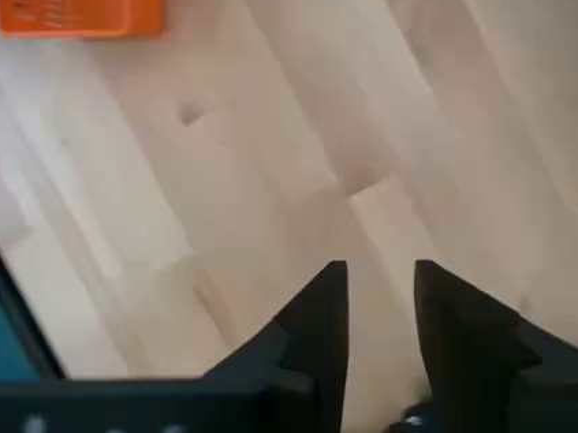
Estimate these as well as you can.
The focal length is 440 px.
more remote of the surface at column 26, row 325 and the surface at column 502, row 418: The surface at column 26, row 325.
additional distance the surface at column 34, row 242 beyond the surface at column 319, row 55: 11.1 centimetres.
the surface at column 375, row 387 range from camera: 36.0 centimetres.
